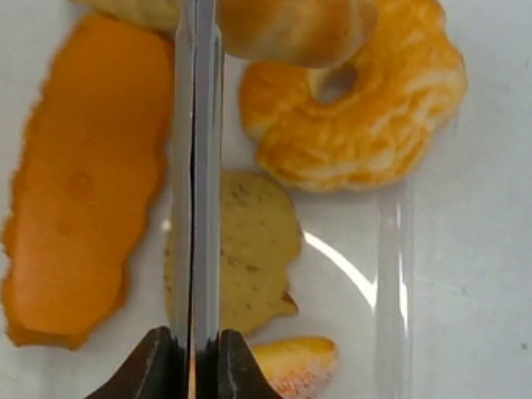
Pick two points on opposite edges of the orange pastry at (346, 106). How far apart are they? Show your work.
Actual span: about 13.4 cm
Opposite edges: (262, 167), (446, 35)
Apparent span = sqrt((446 - 262)^2 + (167 - 35)^2) = 226 px
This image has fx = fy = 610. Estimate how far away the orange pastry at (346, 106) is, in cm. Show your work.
Depth = focal length * actual span / apparent span = 610 * 13.4 / 226 = 36.2 cm
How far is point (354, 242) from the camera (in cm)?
41.4
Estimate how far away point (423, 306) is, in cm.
40.6
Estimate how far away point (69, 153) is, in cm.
38.8
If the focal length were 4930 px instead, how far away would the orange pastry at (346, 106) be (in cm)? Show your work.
Depth = focal length * actual span / apparent span = 4930 * 13.4 / 226 = 292.3 cm
